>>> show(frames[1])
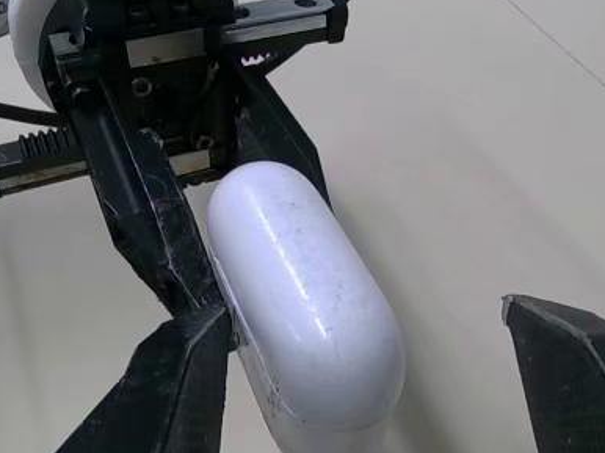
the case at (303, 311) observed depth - 8.9 cm
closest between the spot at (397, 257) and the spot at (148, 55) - the spot at (148, 55)
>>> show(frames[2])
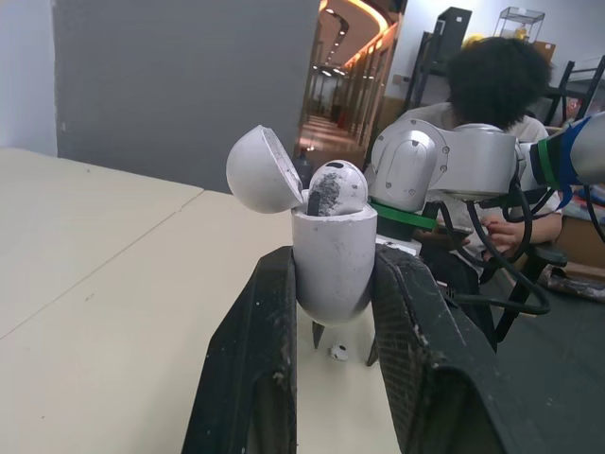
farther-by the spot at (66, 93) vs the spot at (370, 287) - 70.9 cm
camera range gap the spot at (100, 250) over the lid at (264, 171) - 32.7 cm
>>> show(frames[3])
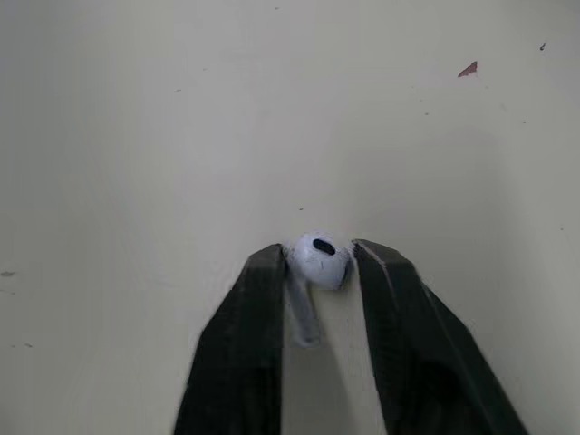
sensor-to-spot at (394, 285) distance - 7.1 cm
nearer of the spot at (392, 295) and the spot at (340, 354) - the spot at (392, 295)
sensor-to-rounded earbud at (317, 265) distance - 9.3 cm
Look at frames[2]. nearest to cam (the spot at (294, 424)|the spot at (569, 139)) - the spot at (294, 424)
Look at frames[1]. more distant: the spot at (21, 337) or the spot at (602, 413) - the spot at (21, 337)
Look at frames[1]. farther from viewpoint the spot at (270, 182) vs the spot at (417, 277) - the spot at (417, 277)
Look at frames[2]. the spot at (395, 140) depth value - 28.7 cm
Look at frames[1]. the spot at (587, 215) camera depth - 28.6 cm
